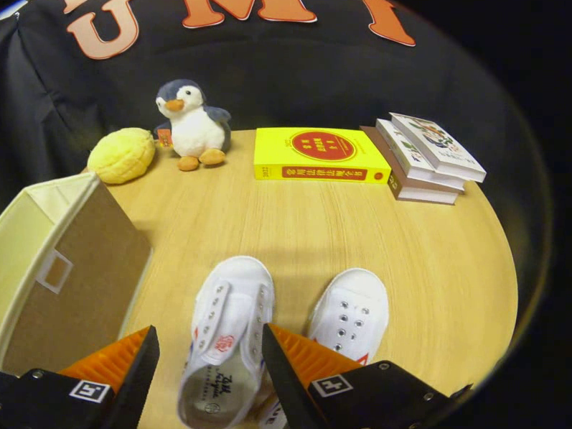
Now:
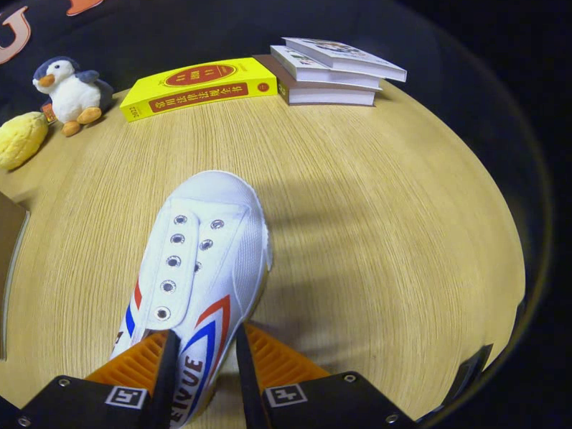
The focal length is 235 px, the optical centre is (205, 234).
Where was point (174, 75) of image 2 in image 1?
[297, 136]
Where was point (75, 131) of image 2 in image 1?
[193, 168]
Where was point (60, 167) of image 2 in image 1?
[184, 206]
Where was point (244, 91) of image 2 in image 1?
[362, 177]
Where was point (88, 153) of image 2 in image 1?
[218, 202]
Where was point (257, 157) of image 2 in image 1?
[376, 252]
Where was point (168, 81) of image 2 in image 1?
[294, 144]
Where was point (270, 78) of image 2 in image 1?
[385, 169]
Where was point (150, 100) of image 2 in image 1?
[283, 165]
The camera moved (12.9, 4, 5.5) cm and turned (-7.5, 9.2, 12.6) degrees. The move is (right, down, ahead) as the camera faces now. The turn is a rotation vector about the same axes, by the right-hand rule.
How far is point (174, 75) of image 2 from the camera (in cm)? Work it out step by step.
Same point in image 1: (297, 136)
Lens distortion: too large to triangulate
Depth by eye ≈ 36.1 cm
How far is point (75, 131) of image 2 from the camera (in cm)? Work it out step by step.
Same point in image 1: (193, 168)
Lens distortion: too large to triangulate
Depth by eye ≈ 39.0 cm
